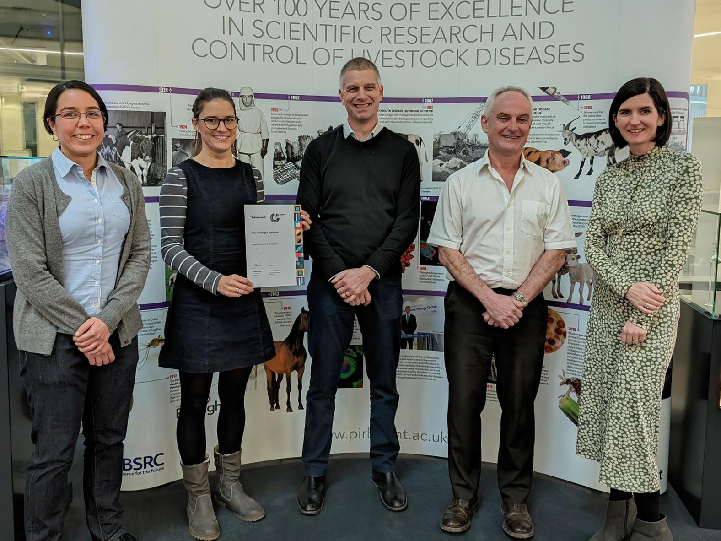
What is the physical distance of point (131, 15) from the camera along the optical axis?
315cm

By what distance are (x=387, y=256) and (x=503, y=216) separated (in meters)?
0.59

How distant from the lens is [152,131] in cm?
326

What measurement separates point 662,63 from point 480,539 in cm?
252

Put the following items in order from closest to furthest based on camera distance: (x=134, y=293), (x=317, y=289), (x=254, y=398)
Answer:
(x=134, y=293) < (x=317, y=289) < (x=254, y=398)

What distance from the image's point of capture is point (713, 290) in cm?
292

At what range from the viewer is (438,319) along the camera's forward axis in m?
3.69

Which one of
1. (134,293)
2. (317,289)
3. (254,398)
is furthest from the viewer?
(254,398)

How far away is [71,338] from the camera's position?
2.34 meters

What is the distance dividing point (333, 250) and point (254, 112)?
1.02 metres

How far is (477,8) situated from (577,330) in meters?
1.88

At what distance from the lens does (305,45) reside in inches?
138

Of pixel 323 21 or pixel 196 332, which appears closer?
pixel 196 332

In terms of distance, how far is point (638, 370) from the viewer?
8.11 feet

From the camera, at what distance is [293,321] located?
371 cm

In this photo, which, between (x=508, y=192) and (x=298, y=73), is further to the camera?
(x=298, y=73)

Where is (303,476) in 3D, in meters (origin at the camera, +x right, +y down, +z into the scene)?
(-0.33, 1.20, 3.61)

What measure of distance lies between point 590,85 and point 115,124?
2492 millimetres

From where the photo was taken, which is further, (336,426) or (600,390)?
(336,426)

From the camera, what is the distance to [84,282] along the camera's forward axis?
2370 millimetres

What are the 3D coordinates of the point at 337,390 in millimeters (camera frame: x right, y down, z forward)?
(-139, 731, 3770)

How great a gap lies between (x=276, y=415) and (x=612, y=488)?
1938mm

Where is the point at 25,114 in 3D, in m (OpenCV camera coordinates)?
(-2.39, -1.12, 4.48)
